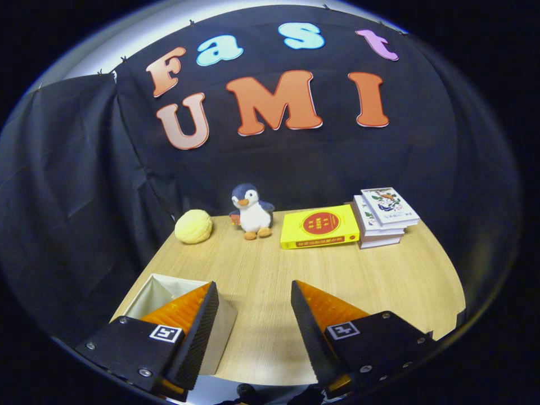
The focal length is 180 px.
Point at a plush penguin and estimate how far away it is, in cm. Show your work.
Pixel: (252, 217)
Edge pixels: (236, 210), (272, 214)
Apparent size = sqrt((272 - 236)^2 + (214 - 210)^2) = 36 px
Real size ≈ 13.7 cm
Depth = focal length * real size / apparent size = 180 * 13.7 / 36 = 68.5 cm
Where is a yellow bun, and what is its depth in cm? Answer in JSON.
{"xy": [192, 229], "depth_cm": 70.4}
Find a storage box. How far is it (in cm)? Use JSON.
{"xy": [162, 288], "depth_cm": 41.1}
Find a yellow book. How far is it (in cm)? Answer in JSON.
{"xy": [320, 226], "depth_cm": 58.5}
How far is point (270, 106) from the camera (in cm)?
63.4
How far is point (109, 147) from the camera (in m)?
0.802
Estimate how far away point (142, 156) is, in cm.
96.4
